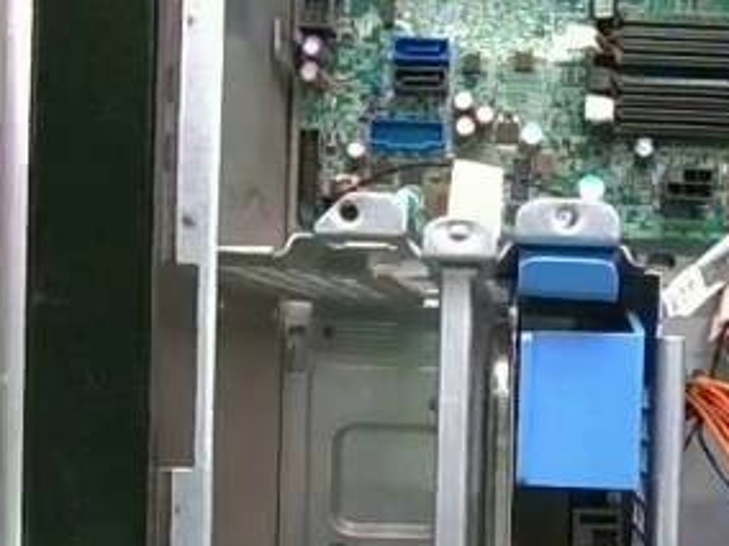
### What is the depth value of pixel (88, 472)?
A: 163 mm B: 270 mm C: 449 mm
A

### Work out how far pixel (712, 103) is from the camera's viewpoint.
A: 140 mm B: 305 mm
B

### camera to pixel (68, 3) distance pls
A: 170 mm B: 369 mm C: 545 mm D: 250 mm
A

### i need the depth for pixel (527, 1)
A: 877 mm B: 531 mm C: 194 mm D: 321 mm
D

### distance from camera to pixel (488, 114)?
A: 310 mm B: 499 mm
A

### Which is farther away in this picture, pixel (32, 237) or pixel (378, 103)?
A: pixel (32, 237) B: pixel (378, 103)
B

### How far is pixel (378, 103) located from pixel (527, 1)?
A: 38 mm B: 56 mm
B

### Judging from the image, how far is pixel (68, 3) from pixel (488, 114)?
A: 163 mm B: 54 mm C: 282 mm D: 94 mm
A

